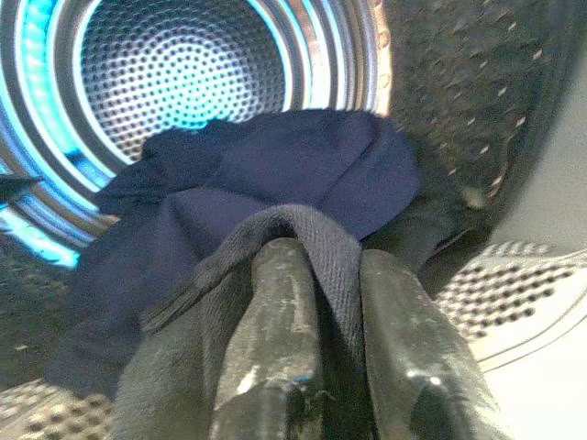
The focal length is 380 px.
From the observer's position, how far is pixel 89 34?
19.76 inches

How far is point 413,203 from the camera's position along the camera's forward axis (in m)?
0.234

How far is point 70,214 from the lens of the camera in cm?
49.6

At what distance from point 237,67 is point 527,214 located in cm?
47.8

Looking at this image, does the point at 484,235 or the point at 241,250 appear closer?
the point at 241,250

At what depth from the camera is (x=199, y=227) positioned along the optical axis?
0.497 feet

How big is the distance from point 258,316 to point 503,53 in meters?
0.376

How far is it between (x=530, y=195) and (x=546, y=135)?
0.048m

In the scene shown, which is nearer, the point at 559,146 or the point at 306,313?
the point at 306,313

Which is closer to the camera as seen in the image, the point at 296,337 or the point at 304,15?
the point at 296,337

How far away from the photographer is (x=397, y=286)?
0.068 meters

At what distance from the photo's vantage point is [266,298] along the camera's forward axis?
0.217 ft

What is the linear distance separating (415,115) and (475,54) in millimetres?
160

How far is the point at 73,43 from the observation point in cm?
49.6

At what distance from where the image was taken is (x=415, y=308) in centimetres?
6.2

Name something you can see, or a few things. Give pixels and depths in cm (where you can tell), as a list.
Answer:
- navy blue garment (267, 175)
- lit perforated drum (184, 64): 56.2 cm

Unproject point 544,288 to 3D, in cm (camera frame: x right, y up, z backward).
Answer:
(13.8, -4.0, -20.5)

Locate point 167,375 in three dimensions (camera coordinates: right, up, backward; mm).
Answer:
(-32, -39, -91)
